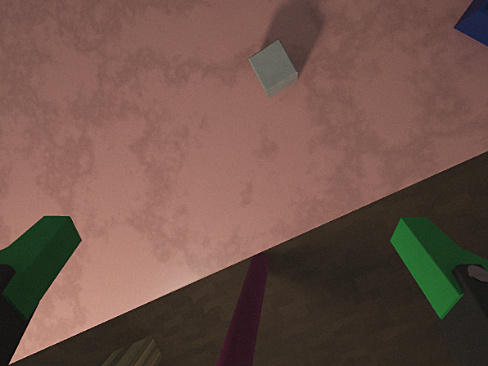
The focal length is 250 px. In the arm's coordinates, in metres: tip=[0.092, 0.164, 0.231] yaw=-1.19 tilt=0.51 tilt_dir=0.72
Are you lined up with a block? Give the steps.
Block: at (273, 68)
Where the gripper would land: (274, 171)
Offset right in the picture: about 0.000 m
Offset up in the picture: about 0.105 m
Picture right, in the arm's axes = (cos(yaw), sin(yaw)) = (cos(-1.19), sin(-1.19)) = (0.372, -0.928)
Picture up, in the arm's axes = (-sin(yaw), cos(yaw)) = (0.928, 0.372)
Move = offset right * picture right + offset up * picture up = 0.000 * (0.372, -0.928) + 0.105 * (0.928, 0.372) = (0.097, 0.039) m
Goal = tip + move = (0.092, 0.164) + (0.097, 0.039) = (0.189, 0.203) m
Distance to move = sqrt(0.097^2 + 0.039^2) = 0.105 m
Lined up (within 0.02 m)? 0.105 >= 0.02, so no
